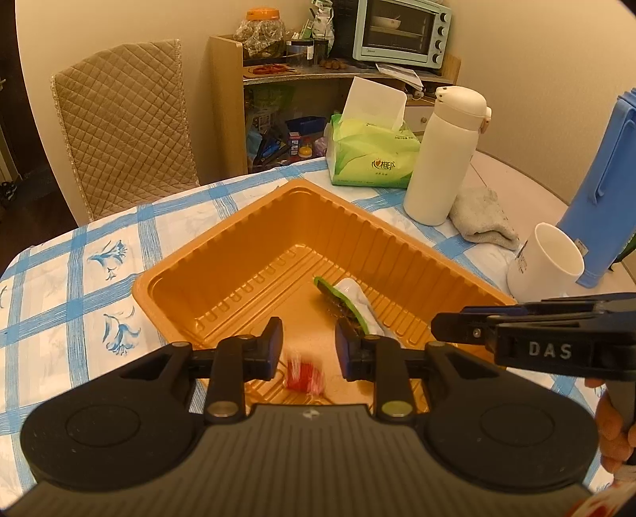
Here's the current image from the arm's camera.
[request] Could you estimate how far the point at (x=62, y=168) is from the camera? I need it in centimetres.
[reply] About 86.3 cm.
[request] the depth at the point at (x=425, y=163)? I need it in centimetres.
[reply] It's roughly 34.5 cm from the lens.
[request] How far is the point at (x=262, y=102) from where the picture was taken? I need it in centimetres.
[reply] Maybe 110.4 cm.
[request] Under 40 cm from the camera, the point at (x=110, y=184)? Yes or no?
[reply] No.
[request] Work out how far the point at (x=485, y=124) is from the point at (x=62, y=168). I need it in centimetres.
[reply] Approximately 137.1 cm.
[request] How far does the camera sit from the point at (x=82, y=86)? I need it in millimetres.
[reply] 590 mm from the camera.
